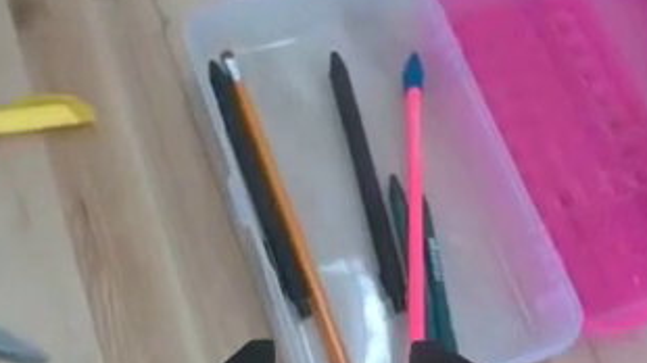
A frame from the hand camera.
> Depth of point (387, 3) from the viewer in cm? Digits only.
38.9
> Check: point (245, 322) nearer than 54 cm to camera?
yes
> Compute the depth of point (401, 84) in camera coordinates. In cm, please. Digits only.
38.7
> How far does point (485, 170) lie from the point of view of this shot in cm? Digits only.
35.4
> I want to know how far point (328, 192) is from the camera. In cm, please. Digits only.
35.2
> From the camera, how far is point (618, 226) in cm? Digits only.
37.5
